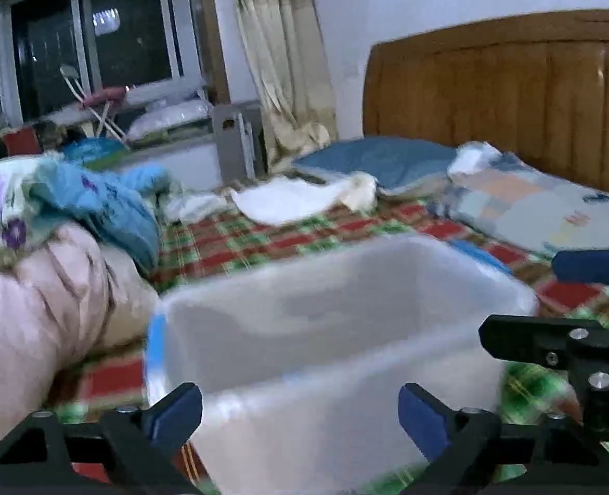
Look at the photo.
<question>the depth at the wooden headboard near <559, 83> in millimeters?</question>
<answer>Roughly 808 mm.</answer>
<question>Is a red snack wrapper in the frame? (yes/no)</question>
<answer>No.</answer>
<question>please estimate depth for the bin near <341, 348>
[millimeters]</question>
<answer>Roughly 394 mm.</answer>
